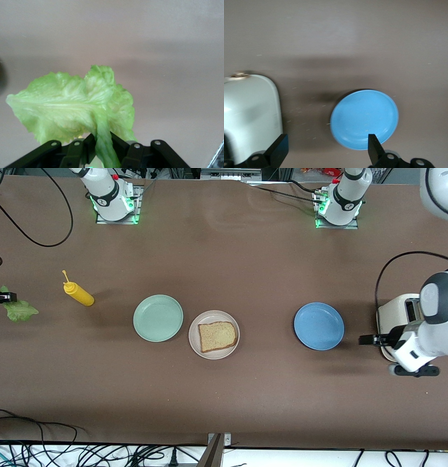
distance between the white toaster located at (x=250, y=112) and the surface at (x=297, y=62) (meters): 0.167
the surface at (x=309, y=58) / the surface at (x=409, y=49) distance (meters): 0.273
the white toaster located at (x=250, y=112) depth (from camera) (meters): 0.241
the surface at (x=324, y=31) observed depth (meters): 0.341
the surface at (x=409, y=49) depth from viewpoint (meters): 0.372
